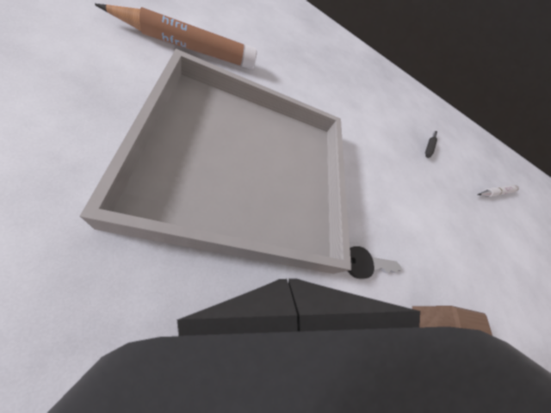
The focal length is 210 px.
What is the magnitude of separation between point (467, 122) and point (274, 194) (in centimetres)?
32.3

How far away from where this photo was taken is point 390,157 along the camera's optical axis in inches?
7.47

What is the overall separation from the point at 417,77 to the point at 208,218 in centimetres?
50.8

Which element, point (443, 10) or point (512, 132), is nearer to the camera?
point (443, 10)

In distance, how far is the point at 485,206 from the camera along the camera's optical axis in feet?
0.700

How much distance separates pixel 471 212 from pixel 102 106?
29.3 cm

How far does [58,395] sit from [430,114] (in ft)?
1.179

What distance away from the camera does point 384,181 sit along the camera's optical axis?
0.173 metres

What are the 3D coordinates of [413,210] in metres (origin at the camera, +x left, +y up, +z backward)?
(-0.110, -0.003, -0.171)

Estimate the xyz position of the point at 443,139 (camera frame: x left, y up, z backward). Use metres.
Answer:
(-0.189, 0.075, -0.242)

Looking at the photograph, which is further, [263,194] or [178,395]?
[263,194]

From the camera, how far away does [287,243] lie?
0.115 metres

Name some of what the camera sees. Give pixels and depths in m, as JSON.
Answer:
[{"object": "plug", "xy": [431, 145], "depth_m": 0.211}, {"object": "marker", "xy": [183, 34], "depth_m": 0.142}, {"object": "key", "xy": [368, 263], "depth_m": 0.129}, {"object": "pen", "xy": [498, 190], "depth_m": 0.220}, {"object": "tray", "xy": [228, 172], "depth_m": 0.120}]

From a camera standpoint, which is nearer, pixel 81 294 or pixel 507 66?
pixel 81 294

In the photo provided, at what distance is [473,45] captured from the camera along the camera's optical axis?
0.356m

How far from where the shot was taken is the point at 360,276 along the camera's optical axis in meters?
0.123

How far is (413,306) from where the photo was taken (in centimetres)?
12.9

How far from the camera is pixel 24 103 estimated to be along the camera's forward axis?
10.0 centimetres
